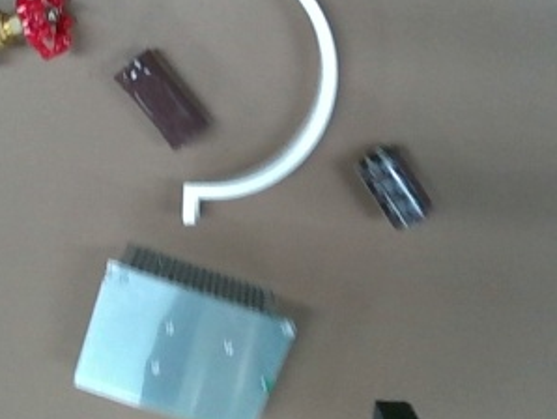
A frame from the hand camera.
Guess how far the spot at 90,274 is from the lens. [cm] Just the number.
50.8

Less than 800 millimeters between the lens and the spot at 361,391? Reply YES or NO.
YES

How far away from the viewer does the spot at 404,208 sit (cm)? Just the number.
46.9

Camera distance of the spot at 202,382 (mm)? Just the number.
497

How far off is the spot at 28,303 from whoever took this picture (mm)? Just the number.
515

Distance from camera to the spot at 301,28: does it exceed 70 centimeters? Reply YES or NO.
NO

